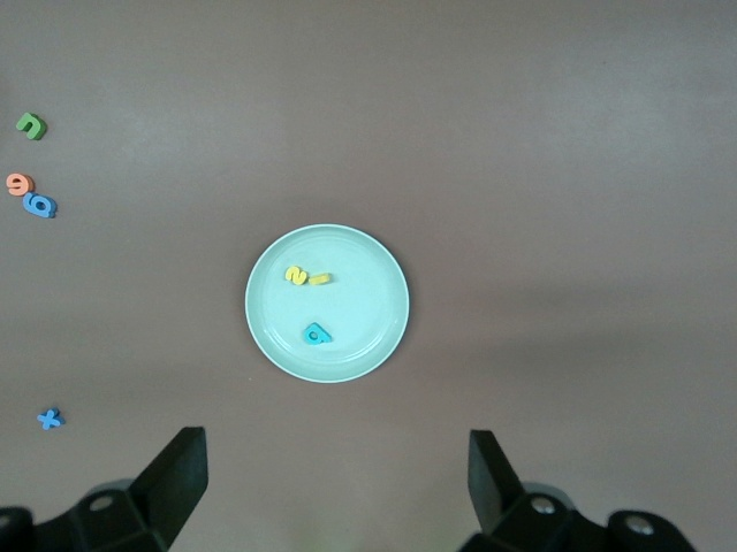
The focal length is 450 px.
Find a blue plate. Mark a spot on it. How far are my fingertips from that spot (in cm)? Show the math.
Where the fingertips would meet: at (342, 439), depth ≈ 16.4 cm
Blue plate: at (362, 307), depth ≈ 56.3 cm
Ahead = object depth − fingertip depth = 56.3 − 16.4 = 39.9 cm
Right of the fingertips ≈ -0.1 cm
Down from the fingertips ≈ -2.2 cm
Total distance = √(ahead² + right² + down²) = √(39.9² + (-0.1)² + (-2.2)²) = 40.0 cm
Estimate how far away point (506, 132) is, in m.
0.531
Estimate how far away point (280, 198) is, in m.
0.542
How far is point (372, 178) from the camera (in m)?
0.539
